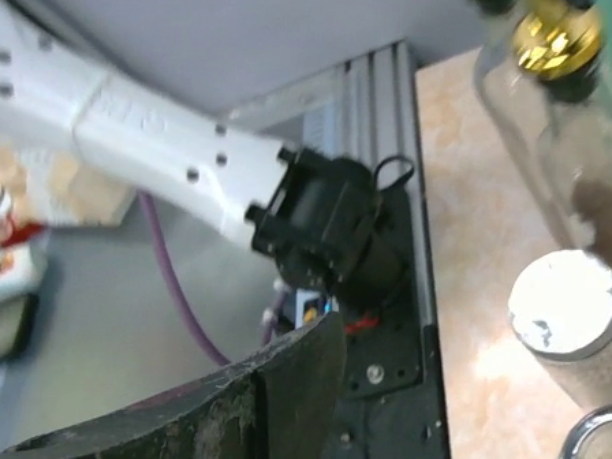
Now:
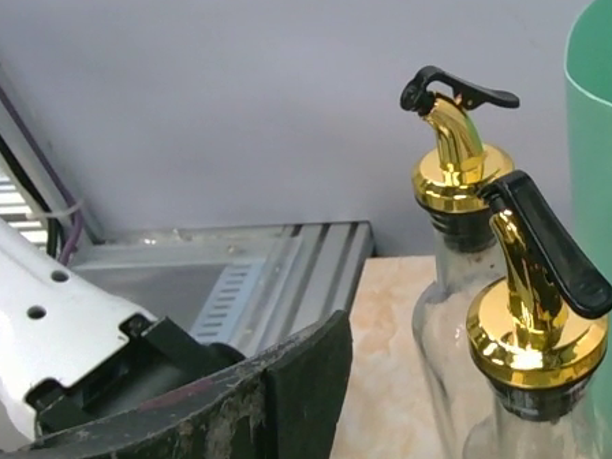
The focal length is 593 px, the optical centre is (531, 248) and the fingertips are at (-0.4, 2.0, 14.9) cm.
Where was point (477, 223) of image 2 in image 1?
out of view
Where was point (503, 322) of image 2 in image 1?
[534, 43]
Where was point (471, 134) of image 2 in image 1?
out of view
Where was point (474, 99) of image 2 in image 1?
out of view
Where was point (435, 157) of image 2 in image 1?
out of view
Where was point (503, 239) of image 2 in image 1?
out of view
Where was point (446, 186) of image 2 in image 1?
out of view
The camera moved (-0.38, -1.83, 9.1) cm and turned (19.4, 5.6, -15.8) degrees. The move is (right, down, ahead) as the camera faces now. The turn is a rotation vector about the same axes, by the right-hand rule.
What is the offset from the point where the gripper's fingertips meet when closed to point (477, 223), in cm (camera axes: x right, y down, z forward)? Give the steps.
In image 1: out of view, so can't triangulate
Depth by eye: about 20.1 cm
Right of the camera = (x - centre x) * depth / focal length = (477 - 531) * 20.1 / 593 = -1.8 cm
Down from the camera = (y - centre y) * depth / focal length = (223 - 248) * 20.1 / 593 = -0.8 cm
Offset = (right, down, depth) - fingertips = (-1.8, -0.8, 20.1) - (-0.4, 2.0, 14.9) = (-1.4, -2.8, 5.2) cm
If I closed now, would that point be between the fingertips? no
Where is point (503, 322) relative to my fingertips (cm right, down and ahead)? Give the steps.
In image 1: (534, 43)
Lens distortion: small
Without the rotation = (534, 43) rotated by (-19.4, -5.6, 15.8) degrees = (503, 249)
Disparity in y = 249 - 322 = -73 px
Pixels from centre = 249 - 248 = 1 px
Depth = (focal length * move down - pixels from centre * move ahead) / disparity = (593 * (-1.83) - 1 * 9.1) / (-73) = (-1085.19 - 9.1) / (-73) = -1094.29 / (-73) = 15.0 cm
Right of the camera = (x - centre x) * depth / focal length = (503 - 531) * 15.0 / 593 = -0.7 cm
Down from the camera = (y - centre y) * depth / focal length = (322 - 248) * 15.0 / 593 = 1.9 cm
Offset = (right, down, depth) - fingertips = (-0.7, 1.9, 15.0) - (-0.4, 2.0, 14.9) = (-0.3, -0.1, 0.1) cm
If I closed now, would that point be between the fingertips? yes
